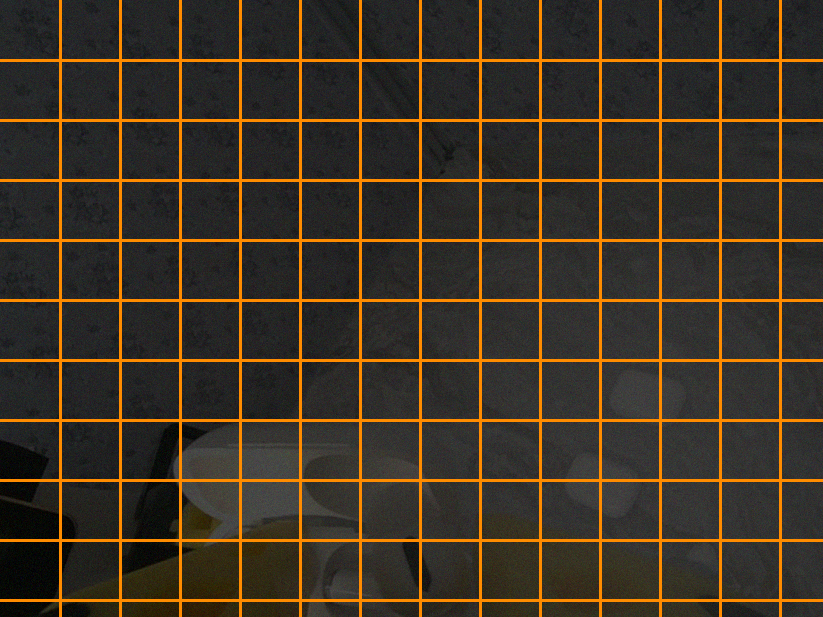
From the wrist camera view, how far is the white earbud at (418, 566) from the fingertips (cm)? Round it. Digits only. 1
